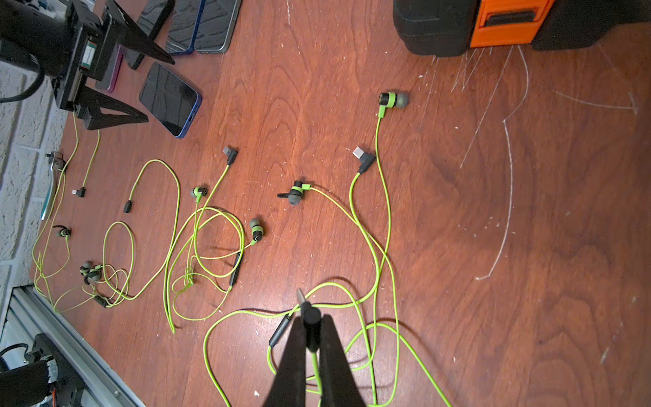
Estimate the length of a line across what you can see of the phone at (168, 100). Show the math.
Physical size ≈ 7.4 cm
Edge pixels: (155, 117), (183, 81)
Apparent size = √((183 − 155)² + (117 − 81)²) = 46 px
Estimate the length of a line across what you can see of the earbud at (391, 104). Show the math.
Physical size ≈ 2.2 cm
Edge pixels: (379, 104), (405, 106)
Apparent size = √((405 − 379)² + (106 − 104)²) = 26 px
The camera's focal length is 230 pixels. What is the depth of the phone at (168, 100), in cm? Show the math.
Depth = focal length × physical size / apparent size = 230 × 7.4 / 46 = 37.0 cm
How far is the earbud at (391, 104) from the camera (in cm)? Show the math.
Depth = focal length × physical size / apparent size = 230 × 2.2 / 26 = 19.5 cm
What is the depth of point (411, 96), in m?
0.201
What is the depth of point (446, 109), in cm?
18.7
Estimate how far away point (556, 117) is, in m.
0.157
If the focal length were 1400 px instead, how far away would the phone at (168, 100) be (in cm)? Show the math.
Depth = focal length × physical size / apparent size = 1400 × 7.4 / 46 = 225.2 cm
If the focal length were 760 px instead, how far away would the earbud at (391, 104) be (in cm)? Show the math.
Depth = focal length × physical size / apparent size = 760 × 2.2 / 26 = 64.3 cm
